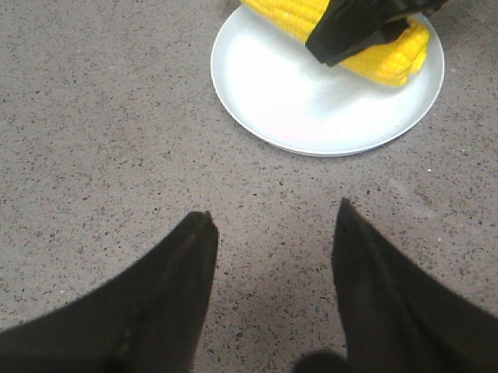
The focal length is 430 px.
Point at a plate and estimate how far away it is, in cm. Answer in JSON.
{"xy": [310, 108], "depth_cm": 33.5}
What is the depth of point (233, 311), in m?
0.264
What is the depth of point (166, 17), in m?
0.404
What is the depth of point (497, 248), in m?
0.274
